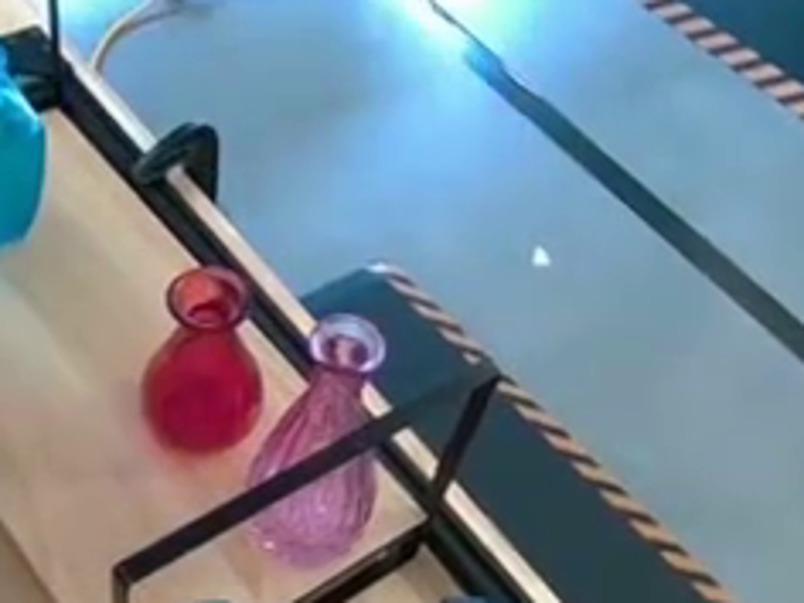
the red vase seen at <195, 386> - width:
5.4cm
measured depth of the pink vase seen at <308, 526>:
57.1cm
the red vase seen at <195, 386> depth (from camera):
58.6cm
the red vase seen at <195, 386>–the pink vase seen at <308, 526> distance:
9.4cm
